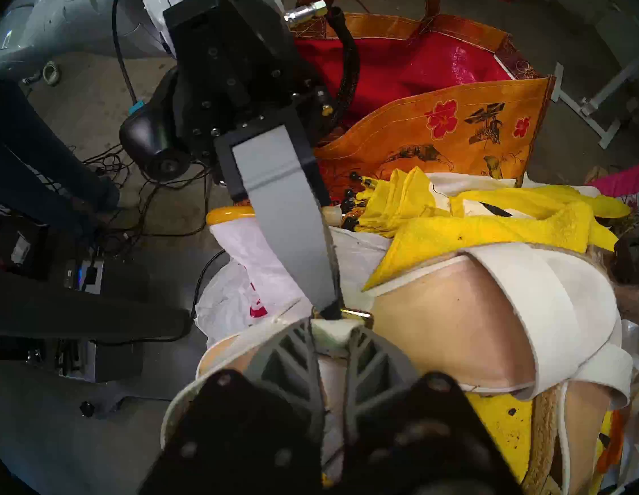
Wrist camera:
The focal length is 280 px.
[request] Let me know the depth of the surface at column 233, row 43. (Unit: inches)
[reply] 3.6in
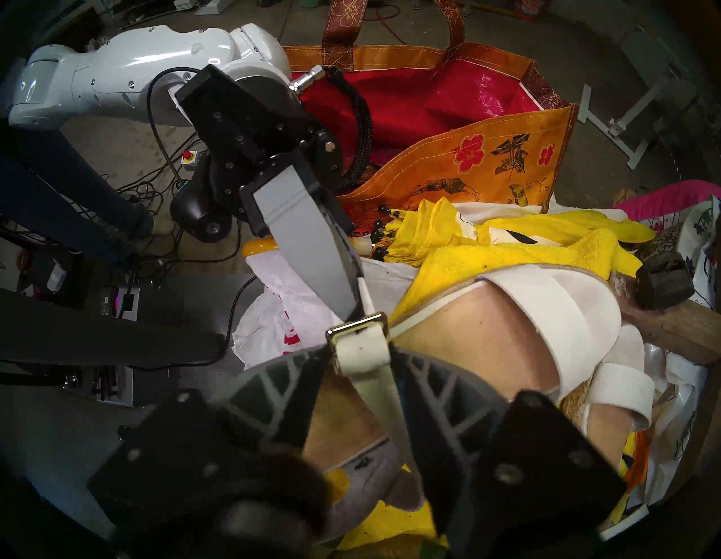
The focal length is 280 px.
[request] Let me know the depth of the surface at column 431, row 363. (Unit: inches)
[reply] 3.9in
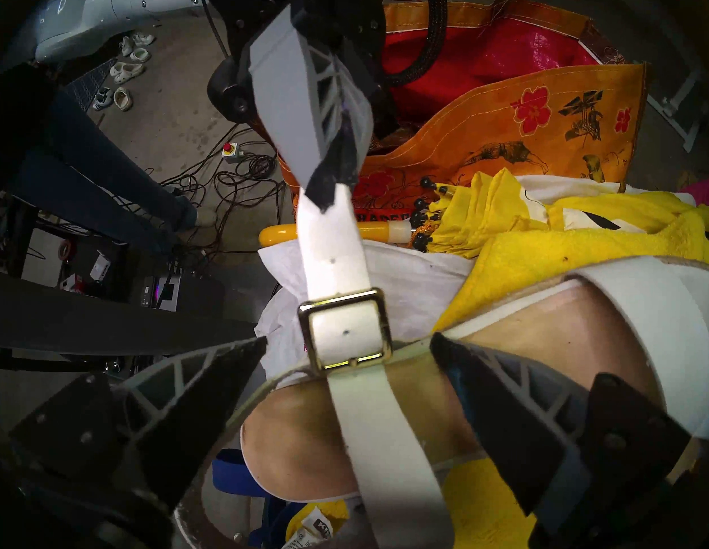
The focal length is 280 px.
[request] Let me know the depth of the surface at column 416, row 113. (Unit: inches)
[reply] 14.0in
